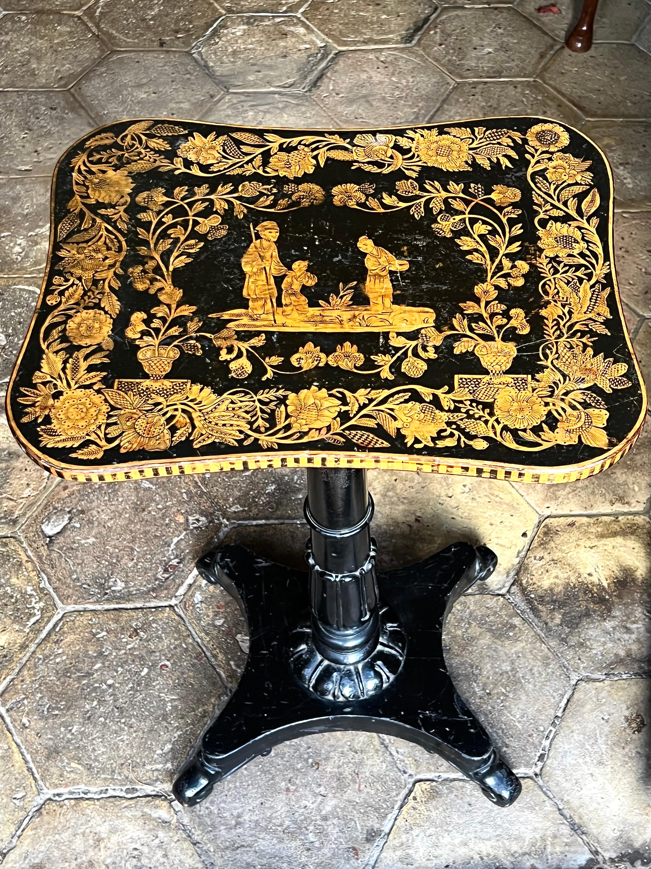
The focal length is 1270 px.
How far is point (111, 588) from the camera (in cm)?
181.0
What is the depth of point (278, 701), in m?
1.59
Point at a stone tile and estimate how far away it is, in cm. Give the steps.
Position in the image: (121, 538)
Edges: (32, 552), (219, 524)
Span in pixels = √((219 - 32)² + (552 - 524)²) = 189 px
Real span ≈ 28.0 cm
Distance from the camera = focal length · real span / span in pixels = 1270 · 28.0 / 189 = 188.1 cm
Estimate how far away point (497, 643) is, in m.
1.74
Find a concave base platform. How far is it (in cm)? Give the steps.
Position in the image: (382, 713)
Edges: (241, 679), (444, 671)
Span in pixels = √((444 - 241)² + (679 - 671)²) = 203 px
Real span ≈ 25.6 cm
Distance from the camera = focal length · real span / span in pixels = 1270 · 25.6 / 203 = 160.2 cm
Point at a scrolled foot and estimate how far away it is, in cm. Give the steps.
Position in the image: (497, 781)
Edges: (482, 766), (515, 800)
Span in pixels = √((515 - 482)² + (800 - 766)²) = 47 px
Real span ≈ 5.7 cm
Distance from the camera = focal length · real span / span in pixels = 1270 · 5.7 / 47 = 154.0 cm
